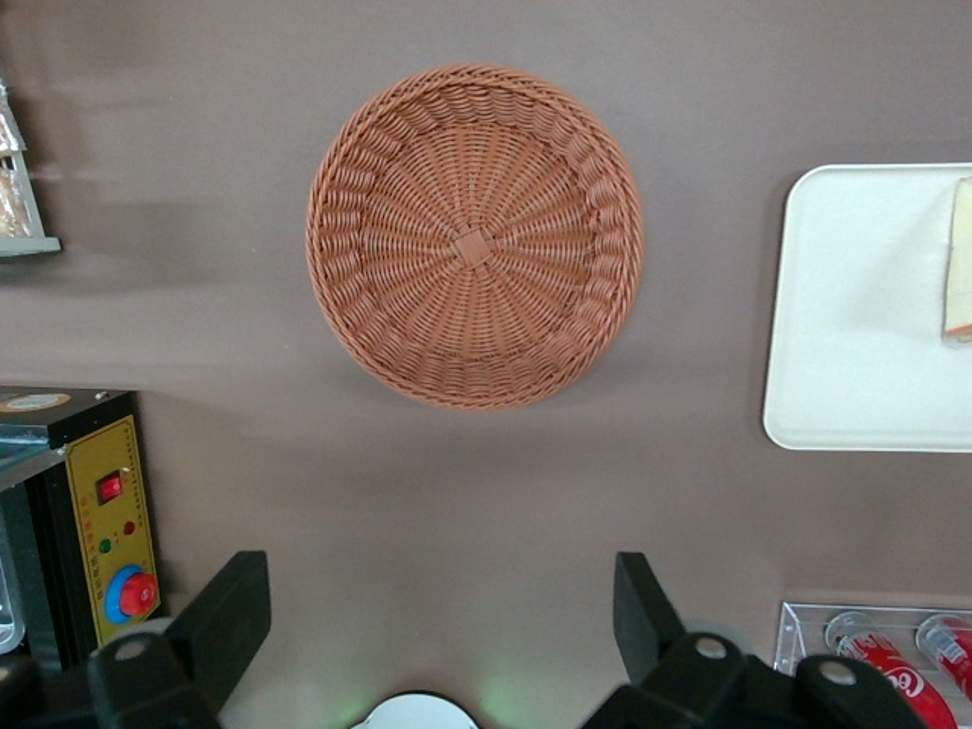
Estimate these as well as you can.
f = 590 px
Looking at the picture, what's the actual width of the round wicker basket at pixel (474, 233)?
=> around 28.8 cm
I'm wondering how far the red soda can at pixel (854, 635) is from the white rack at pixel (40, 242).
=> around 91.1 cm
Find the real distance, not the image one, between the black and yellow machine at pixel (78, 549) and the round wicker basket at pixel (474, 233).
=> around 48.4 cm
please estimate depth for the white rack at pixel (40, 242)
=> around 56.8 cm
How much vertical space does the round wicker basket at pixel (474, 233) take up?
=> around 5.9 cm
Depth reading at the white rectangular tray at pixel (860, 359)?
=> around 55.6 cm
